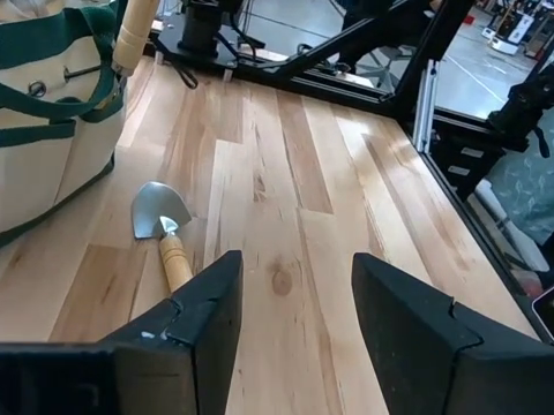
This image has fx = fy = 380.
> The surface at (x=38, y=205) — depth? Measure in centimeters.
25.7
> How far from the camera would you say the surface at (x=10, y=40) is? Measure in centimeters.
18.3
> Estimate how far from the lens the surface at (x=432, y=244) is. Measure in centimeters.
41.4
> Can you tell how far the surface at (x=2, y=268) is from the camera? Measure in centimeters.
24.3
> Range to the surface at (x=350, y=309)? Measure in centimeters.
30.8
> Estimate the camera's range to the surface at (x=328, y=331). Measure in centimeters.
28.4
